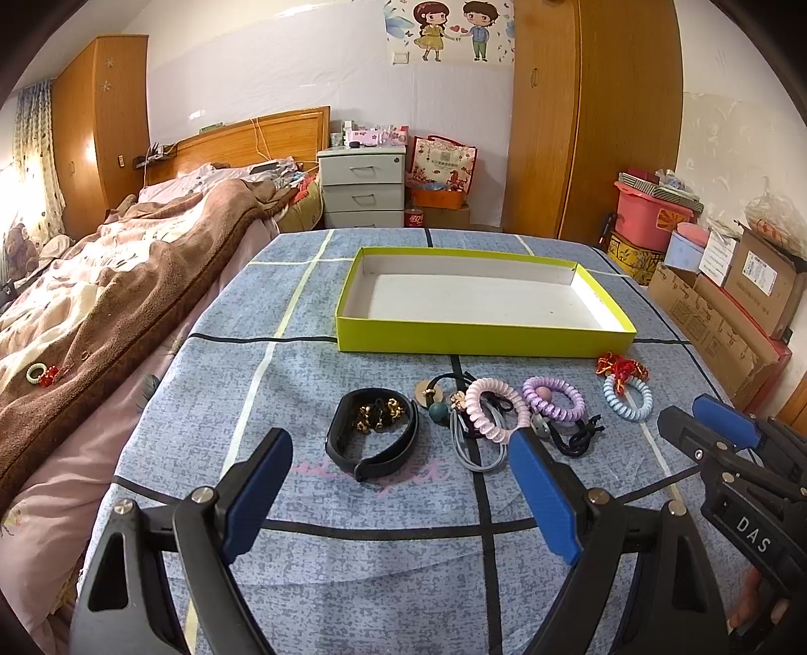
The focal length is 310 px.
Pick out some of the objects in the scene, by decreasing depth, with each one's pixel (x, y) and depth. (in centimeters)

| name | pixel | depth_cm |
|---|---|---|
| cardboard box | [434, 218] | 158.4 |
| white drawer cabinet | [362, 187] | 125.8 |
| cardboard box | [641, 264] | 85.6 |
| yellow-green box | [392, 300] | 31.2 |
| blue spiral hair tie | [616, 403] | 20.1 |
| purple spiral hair tie | [547, 409] | 18.7 |
| pink spiral hair tie | [474, 412] | 18.0 |
| black elastic hair tie | [579, 443] | 17.5 |
| black wristband | [387, 462] | 16.4 |

